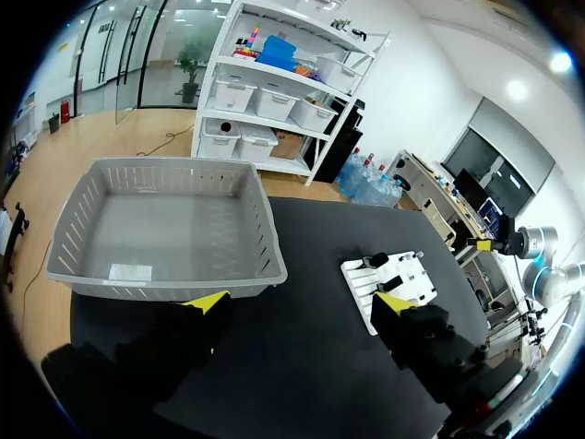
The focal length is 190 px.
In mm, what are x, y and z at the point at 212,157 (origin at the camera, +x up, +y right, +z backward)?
(517, -664, -1461)

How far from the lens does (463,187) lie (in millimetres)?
1949

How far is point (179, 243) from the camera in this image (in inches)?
10.77

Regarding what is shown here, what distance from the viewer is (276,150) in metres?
1.748

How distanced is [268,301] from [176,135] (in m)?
2.292

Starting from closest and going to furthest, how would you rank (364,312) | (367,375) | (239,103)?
(367,375)
(364,312)
(239,103)

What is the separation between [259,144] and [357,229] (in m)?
1.271

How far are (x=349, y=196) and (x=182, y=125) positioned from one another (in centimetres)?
223.4

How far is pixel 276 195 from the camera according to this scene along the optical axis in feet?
5.559

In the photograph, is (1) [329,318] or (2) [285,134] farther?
(2) [285,134]

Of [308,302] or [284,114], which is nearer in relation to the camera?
[308,302]

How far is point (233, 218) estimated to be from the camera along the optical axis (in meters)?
0.353

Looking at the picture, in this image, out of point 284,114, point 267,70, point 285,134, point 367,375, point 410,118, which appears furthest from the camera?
point 410,118

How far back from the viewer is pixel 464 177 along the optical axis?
1.922m

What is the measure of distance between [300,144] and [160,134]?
1.633 metres

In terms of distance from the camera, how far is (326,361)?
0.223m

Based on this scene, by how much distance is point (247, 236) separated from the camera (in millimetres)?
324

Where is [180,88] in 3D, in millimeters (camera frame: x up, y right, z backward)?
(1940, -1687, -2043)

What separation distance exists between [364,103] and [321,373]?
216.3cm

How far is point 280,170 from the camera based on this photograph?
5.712 ft

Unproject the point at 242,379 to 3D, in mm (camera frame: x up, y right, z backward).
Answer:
(-195, -64, -172)

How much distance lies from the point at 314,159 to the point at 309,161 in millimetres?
78

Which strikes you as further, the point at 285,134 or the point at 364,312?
the point at 285,134
